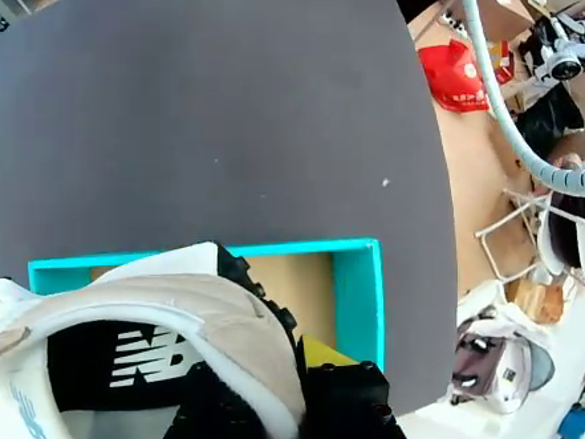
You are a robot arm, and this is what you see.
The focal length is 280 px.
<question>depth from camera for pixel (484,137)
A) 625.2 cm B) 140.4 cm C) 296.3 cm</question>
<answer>B</answer>
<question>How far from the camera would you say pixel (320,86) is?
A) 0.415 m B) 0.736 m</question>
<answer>A</answer>
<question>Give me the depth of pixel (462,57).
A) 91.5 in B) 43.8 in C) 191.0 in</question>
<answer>B</answer>
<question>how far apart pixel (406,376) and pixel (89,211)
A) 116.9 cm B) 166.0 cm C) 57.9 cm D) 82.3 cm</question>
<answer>C</answer>
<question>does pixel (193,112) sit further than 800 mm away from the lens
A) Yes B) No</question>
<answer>B</answer>
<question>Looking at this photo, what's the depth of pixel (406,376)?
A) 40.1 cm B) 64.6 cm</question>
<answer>A</answer>
